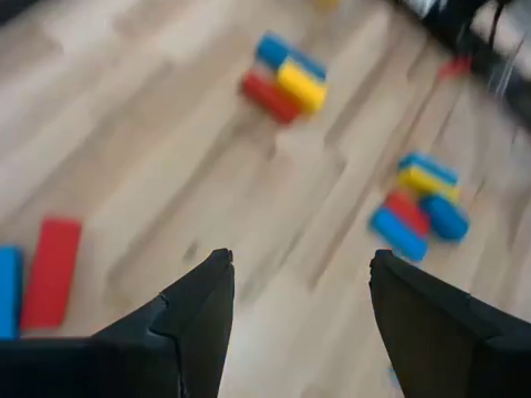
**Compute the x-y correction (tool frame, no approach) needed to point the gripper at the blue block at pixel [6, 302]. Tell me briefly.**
214 millimeters to the left and 110 millimeters down, roughly.

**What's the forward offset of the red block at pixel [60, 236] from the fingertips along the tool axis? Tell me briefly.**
180 millimeters ahead.

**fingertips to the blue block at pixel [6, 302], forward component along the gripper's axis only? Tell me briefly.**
Around 132 millimeters to go.

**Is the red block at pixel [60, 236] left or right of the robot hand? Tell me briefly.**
Looks like left.

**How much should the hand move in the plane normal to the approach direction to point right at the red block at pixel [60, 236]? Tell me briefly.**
Move 191 millimeters to the left and 76 millimeters down.

